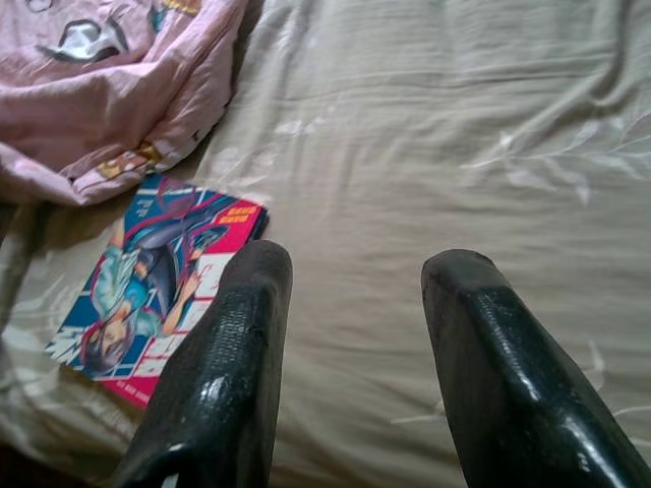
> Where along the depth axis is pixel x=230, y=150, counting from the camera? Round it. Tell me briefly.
Roughly 43 centimetres.
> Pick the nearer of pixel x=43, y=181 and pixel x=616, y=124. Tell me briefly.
It looks like pixel x=616, y=124 is nearer.
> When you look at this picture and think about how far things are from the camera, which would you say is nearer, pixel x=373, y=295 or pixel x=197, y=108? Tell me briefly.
That's pixel x=373, y=295.
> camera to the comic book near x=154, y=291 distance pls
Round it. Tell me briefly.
Approximately 39 centimetres.
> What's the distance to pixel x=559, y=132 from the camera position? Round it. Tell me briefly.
Around 35 centimetres.
